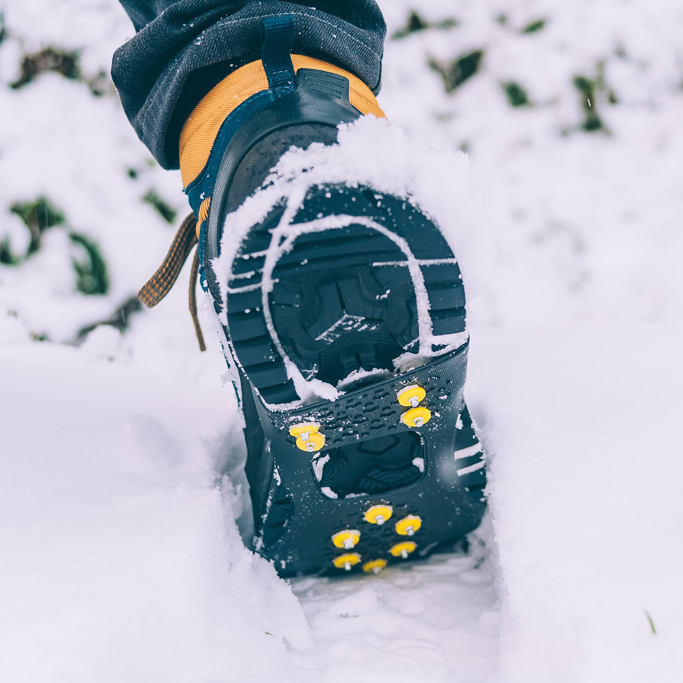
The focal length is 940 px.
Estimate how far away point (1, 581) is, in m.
0.268
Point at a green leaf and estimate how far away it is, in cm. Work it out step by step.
Pixel: (90, 267)
Edge pixels: (80, 234), (97, 293)
Apparent span = sqrt((97 - 80)**2 + (293 - 234)**2) = 61 px
Physical span ~ 3.5 cm
Depth = focal length * physical span / apparent span = 940 * 3.5 / 61 = 53.9 cm
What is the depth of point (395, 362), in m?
0.285
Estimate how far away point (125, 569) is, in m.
0.274
